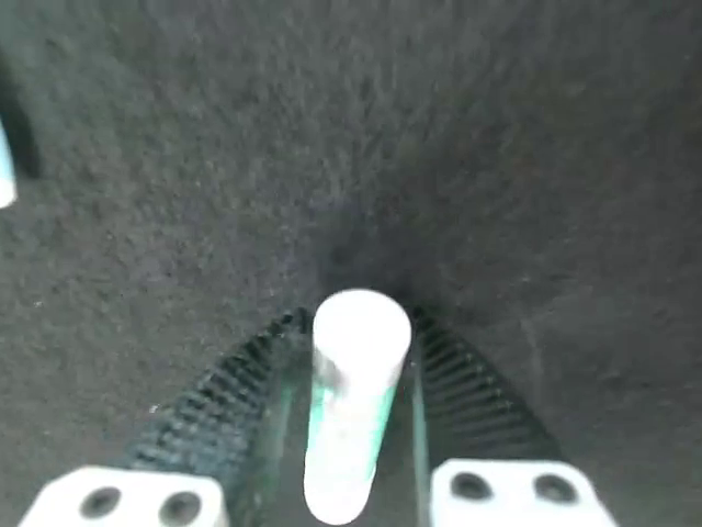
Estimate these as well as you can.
Find the distance between the point at (63,113) and the camera. Round it.
11 cm

Quick one: depth of the point at (129,311)? Round it.
14 cm

Tell me: the point at (433,204) or the point at (585,40), which is nearer the camera?
the point at (585,40)

Tell me the distance from the viewpoint to the point at (294,58). Round it.
9 cm

